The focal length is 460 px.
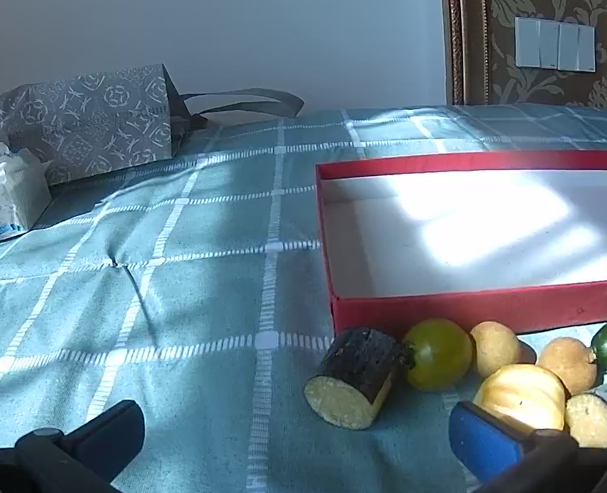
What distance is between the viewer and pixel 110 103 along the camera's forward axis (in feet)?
1.625

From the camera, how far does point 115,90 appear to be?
489 millimetres

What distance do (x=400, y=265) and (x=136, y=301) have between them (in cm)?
17.4

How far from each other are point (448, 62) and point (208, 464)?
2.314 feet

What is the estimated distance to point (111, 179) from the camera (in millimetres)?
514

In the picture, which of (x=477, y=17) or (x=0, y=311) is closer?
(x=0, y=311)

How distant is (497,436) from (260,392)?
0.428ft

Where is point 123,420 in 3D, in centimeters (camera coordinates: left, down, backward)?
(4.9, 4.6, -11.2)

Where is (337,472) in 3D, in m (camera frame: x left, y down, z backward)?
(-0.014, 0.090, -0.169)

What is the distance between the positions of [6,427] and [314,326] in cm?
18.2

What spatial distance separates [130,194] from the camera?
1.504 feet

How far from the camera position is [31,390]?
0.224m

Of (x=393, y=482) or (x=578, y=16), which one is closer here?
(x=393, y=482)

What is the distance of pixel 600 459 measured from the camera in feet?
0.245

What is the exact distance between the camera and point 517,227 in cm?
31.9

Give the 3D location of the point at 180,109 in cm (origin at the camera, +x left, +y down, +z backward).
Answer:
(16.3, -18.5, -58.6)

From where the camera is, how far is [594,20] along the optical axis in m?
0.649

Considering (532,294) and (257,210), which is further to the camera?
(257,210)

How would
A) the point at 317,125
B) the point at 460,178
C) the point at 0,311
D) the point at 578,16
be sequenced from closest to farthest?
1. the point at 0,311
2. the point at 460,178
3. the point at 317,125
4. the point at 578,16

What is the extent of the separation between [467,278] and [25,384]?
10.87 inches

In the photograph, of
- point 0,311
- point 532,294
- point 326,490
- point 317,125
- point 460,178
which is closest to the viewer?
point 326,490

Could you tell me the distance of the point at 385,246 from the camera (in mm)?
313

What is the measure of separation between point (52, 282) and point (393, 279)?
0.255 m
